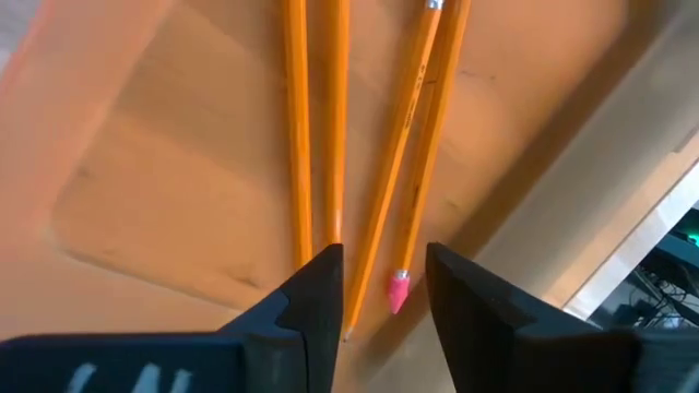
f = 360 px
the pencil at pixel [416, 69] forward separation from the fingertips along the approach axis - 62 mm
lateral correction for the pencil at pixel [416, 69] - right
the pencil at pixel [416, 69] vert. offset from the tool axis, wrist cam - up by 54 mm
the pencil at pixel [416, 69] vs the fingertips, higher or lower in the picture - higher
